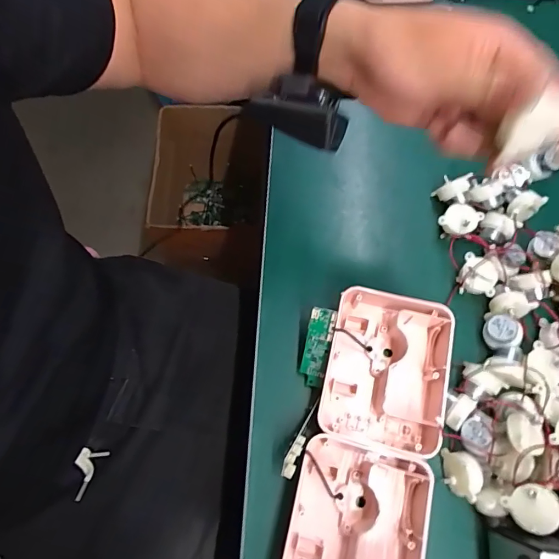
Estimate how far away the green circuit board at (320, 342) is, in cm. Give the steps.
Edges: (325, 308), (308, 386)
Actual size ≈ 7.1 cm
Size in pixels = √((325 - 308)² + (386 - 308)²) = 80 px
Focal length ≈ 420 px
Distance = focal length · actual size / size in pixels = 420 · 7.1 / 80 = 37.3 cm
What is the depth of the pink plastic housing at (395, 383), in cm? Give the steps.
Edges: (402, 295), (372, 445)
Actual size ≈ 13.5 cm
Size in pixels = √((402 - 372)² + (445 - 295)²) = 153 px
Distance = focal length · actual size / size in pixels = 420 · 13.5 / 153 = 37.1 cm
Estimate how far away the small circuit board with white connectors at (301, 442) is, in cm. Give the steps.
Edges: (317, 397), (287, 479)
Actual size ≈ 7.3 cm
Size in pixels = √((317 - 287)² + (479 - 397)²) = 87 px
Distance = focal length · actual size / size in pixels = 420 · 7.3 / 87 = 35.2 cm
